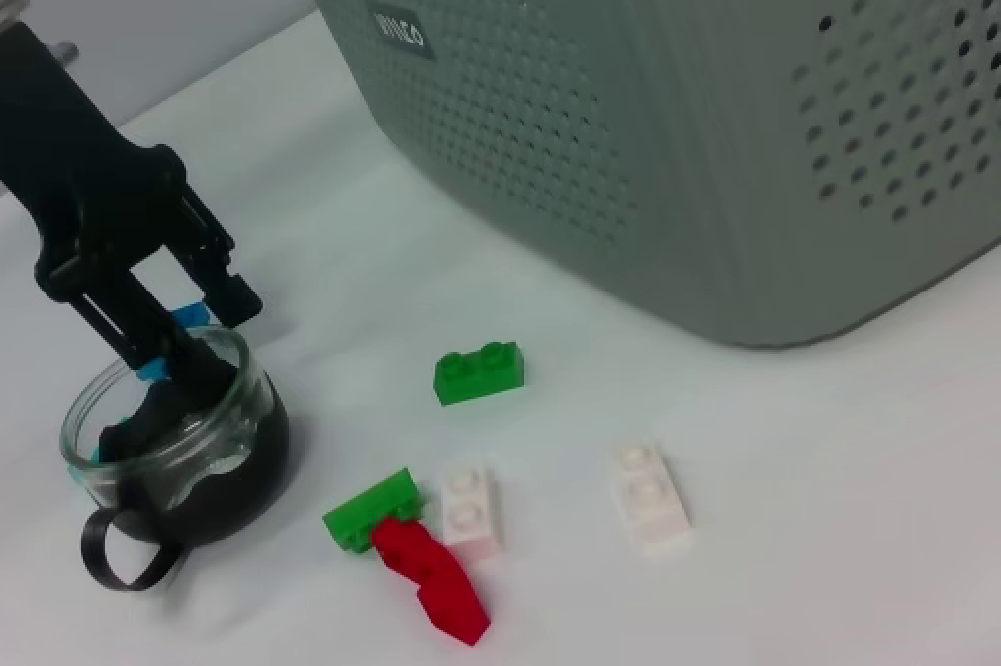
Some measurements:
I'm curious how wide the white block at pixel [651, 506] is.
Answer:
0.017m
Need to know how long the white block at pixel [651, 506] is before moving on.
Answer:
0.035m
